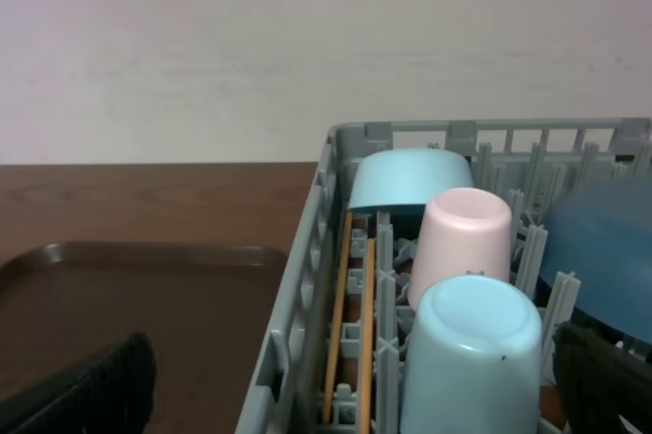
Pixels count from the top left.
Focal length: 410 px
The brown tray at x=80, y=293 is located 38.1 cm from the end effector's fingertips.
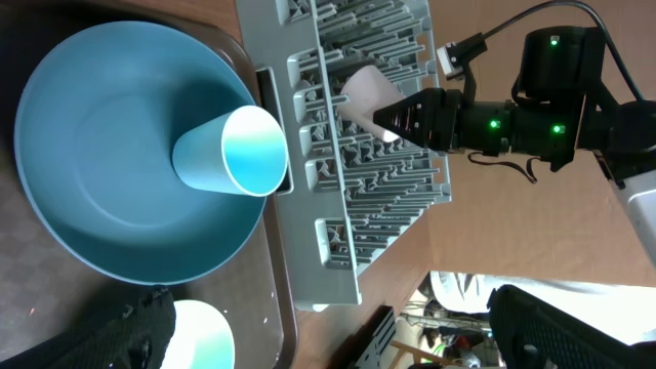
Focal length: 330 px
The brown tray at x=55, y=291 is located 23.8 cm from the end effector's fingertips.
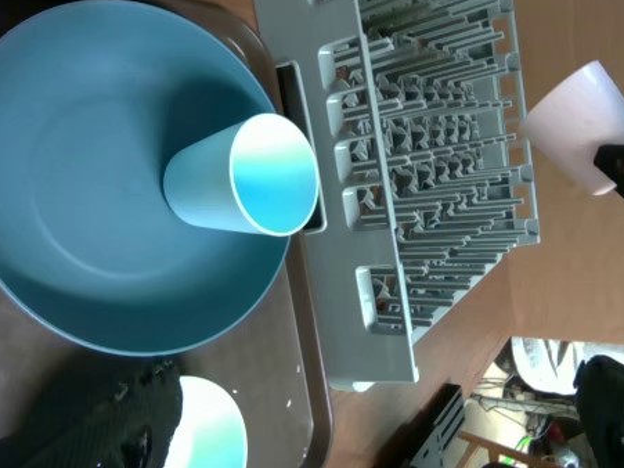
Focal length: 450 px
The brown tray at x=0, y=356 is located 23.7 cm from the end effector's fingertips.
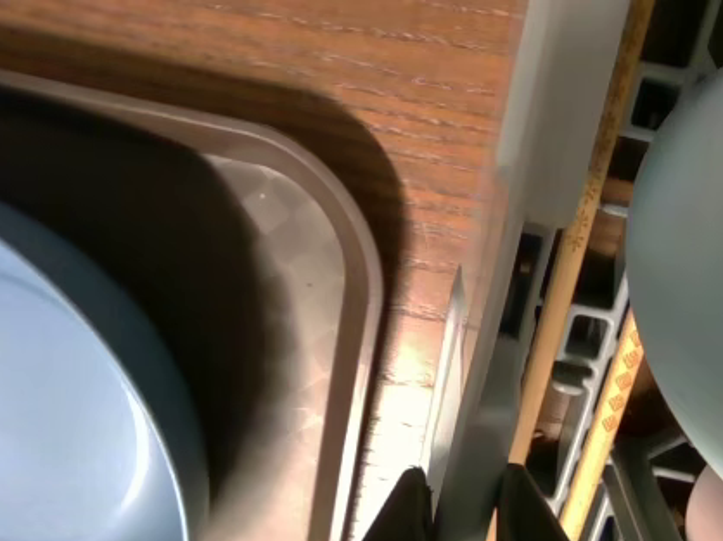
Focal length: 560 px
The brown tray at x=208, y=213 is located 13.4 cm from the end effector's fingertips.
